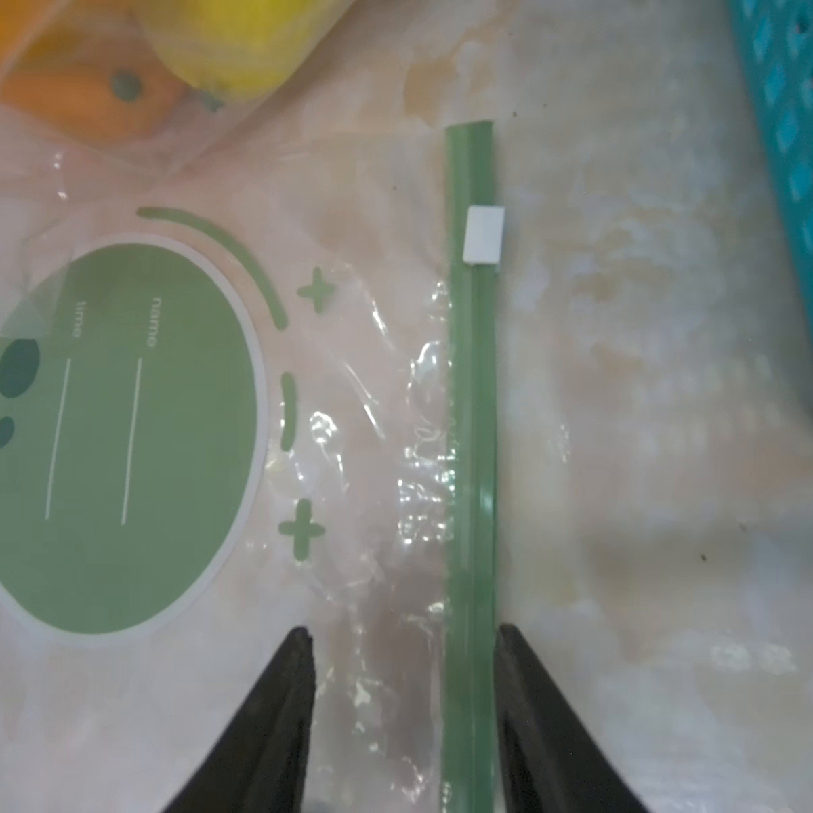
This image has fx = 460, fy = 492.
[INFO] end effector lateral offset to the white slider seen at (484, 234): 0.02 m right
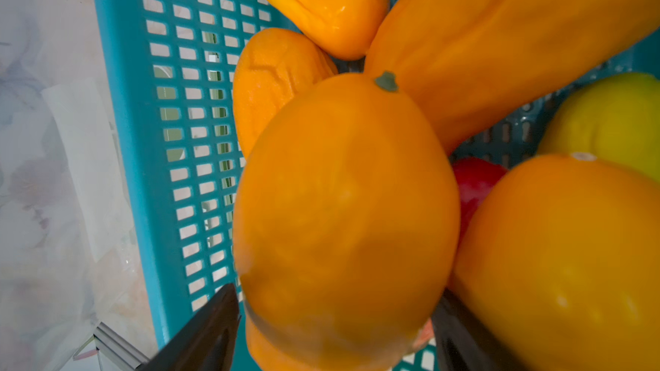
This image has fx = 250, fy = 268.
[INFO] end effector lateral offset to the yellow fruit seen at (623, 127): 0.10 m right
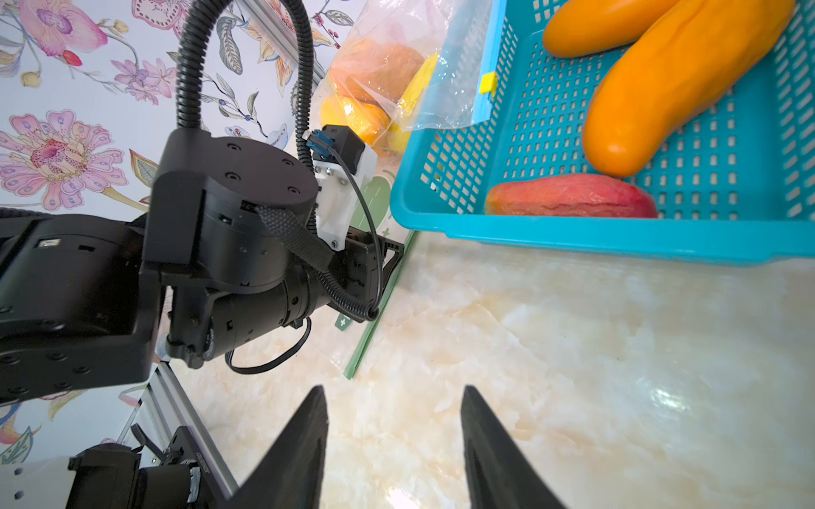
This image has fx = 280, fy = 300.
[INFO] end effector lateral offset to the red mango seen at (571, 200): 0.13 m right
